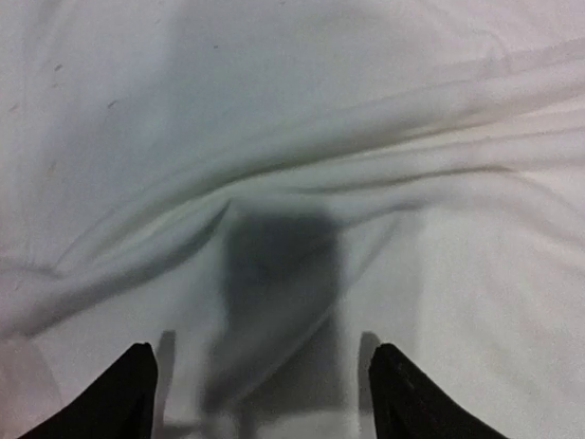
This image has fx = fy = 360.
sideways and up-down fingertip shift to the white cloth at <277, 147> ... right 0.2 inches, then up 1.8 inches
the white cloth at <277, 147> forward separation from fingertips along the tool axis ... 1.9 inches
